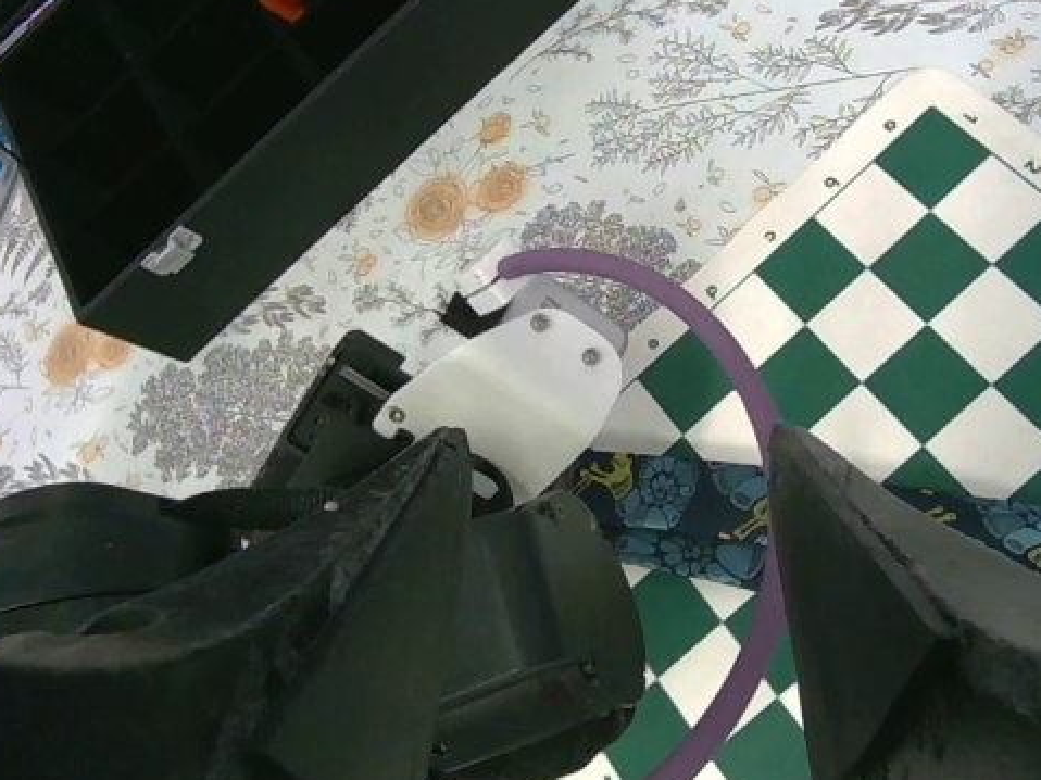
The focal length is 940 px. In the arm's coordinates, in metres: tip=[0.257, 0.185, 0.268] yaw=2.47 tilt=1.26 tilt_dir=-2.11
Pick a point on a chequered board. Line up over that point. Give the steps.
Chequered board: at (987, 329)
Going straight down, the gripper lands at: (876, 592)
Offset right in the image ≈ 0.055 m
Offset up in the image ≈ 0.103 m
Image right, in the arm's axes = (cos(yaw), sin(yaw)) = (cos(2.47), sin(2.47)) = (-0.783, 0.622)
Image up, in the arm's axes = (-sin(yaw), cos(yaw)) = (-0.622, -0.783)
Move = offset right × image right + offset up × image up = 0.055 × (-0.783, 0.622) + 0.103 × (-0.622, -0.783) = (-0.107, -0.046) m
Target = tip + move = (0.257, 0.185) + (-0.107, -0.046) = (0.150, 0.139) m
Length of the move = √((-0.107)² + (-0.046)²) = 0.116 m
Lined up already (within 0.02 m)? 0.116 ≥ 0.02, so no
